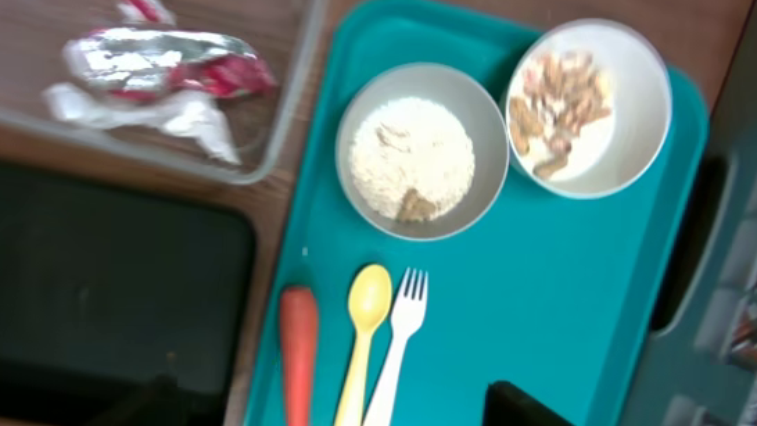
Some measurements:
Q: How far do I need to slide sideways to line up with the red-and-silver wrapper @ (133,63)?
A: My estimate is 5.1in left.
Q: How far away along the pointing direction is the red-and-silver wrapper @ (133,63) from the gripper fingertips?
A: Looks like 9.5in.
